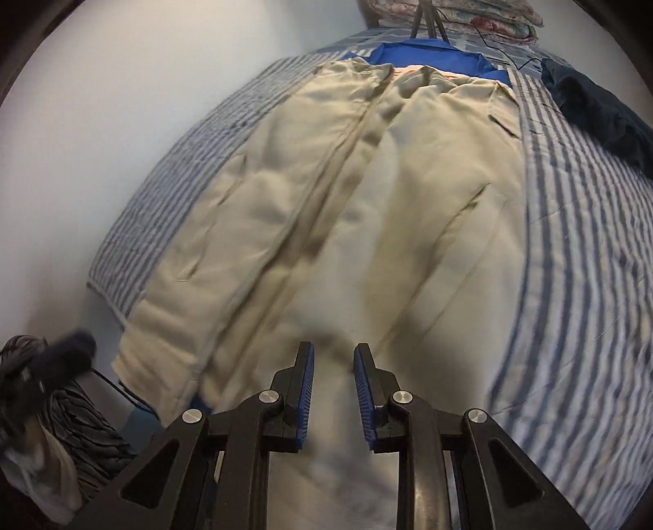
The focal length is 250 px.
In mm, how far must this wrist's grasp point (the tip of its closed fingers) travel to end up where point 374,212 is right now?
88

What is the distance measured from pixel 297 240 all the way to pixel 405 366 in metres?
0.104

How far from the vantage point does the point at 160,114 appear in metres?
0.329

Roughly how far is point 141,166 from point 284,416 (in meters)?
0.521

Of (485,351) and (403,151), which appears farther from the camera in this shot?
(403,151)

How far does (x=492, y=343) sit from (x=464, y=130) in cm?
17.5

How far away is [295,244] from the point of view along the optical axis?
16.5 centimetres

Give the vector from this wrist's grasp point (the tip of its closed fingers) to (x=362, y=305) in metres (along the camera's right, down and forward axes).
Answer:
(0.016, -0.025, -0.005)

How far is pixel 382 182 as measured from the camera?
0.158 meters

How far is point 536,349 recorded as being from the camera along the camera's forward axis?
0.106 metres

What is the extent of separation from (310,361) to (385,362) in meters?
0.041

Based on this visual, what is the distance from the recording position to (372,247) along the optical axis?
5.71 inches

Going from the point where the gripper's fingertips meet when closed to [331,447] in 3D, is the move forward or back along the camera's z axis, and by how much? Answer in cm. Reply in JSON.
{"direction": "back", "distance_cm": 3.0}

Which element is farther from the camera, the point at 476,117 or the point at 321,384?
the point at 476,117

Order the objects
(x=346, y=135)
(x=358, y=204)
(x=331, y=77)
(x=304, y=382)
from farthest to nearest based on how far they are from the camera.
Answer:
(x=331, y=77) → (x=346, y=135) → (x=358, y=204) → (x=304, y=382)

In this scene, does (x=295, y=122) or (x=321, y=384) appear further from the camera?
(x=295, y=122)

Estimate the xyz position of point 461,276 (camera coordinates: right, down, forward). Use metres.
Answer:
(0.073, -0.003, 0.122)

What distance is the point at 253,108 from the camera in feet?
1.009

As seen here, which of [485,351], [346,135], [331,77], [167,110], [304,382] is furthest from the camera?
[167,110]

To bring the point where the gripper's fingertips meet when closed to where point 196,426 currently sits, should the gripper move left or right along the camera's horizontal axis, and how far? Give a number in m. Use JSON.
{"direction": "left", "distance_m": 0.038}

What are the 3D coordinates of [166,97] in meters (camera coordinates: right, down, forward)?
(-0.319, -0.366, 0.318)

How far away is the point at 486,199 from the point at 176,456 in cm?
19.1

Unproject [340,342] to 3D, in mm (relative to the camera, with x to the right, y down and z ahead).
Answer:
(6, 29, 117)

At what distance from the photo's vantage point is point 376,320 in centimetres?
12.1

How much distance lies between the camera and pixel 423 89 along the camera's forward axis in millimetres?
194

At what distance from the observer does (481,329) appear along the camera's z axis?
4.30 inches

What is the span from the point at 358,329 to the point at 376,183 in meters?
0.099
